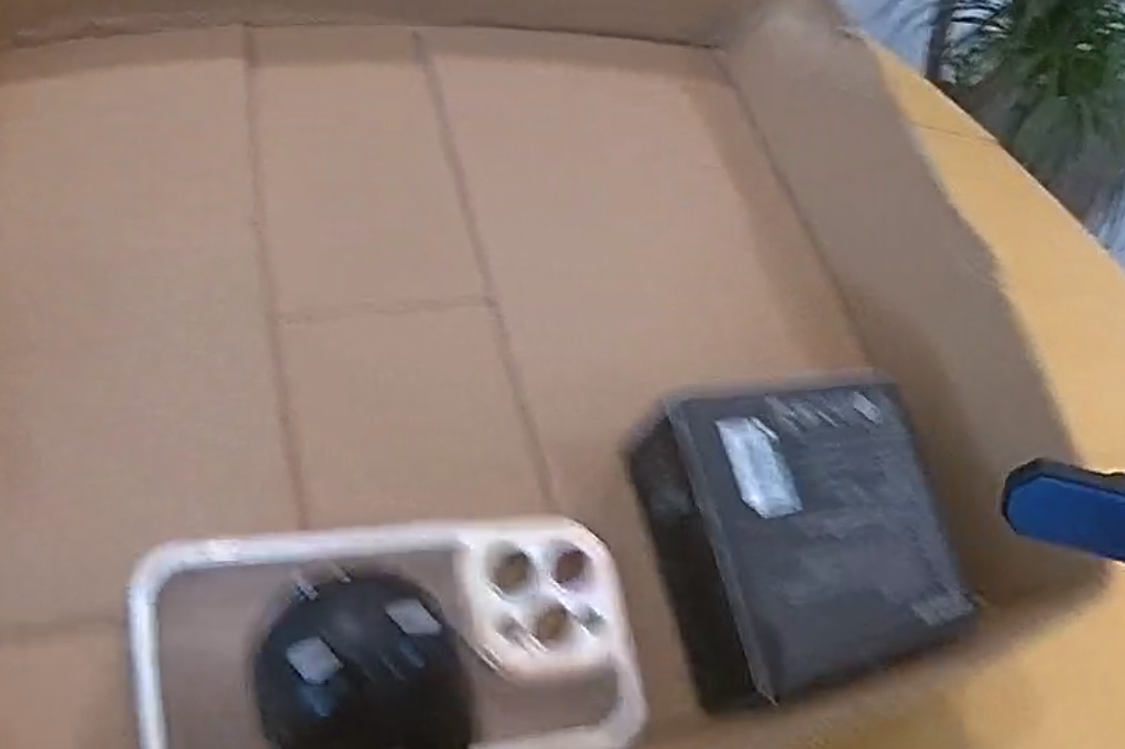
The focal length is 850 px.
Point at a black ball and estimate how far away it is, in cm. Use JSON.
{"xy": [363, 706], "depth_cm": 19.0}
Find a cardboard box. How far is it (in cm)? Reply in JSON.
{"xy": [342, 208], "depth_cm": 31.5}
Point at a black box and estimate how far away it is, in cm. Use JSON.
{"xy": [799, 543], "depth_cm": 26.4}
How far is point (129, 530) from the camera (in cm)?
24.4
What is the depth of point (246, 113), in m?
0.317
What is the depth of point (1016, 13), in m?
1.162
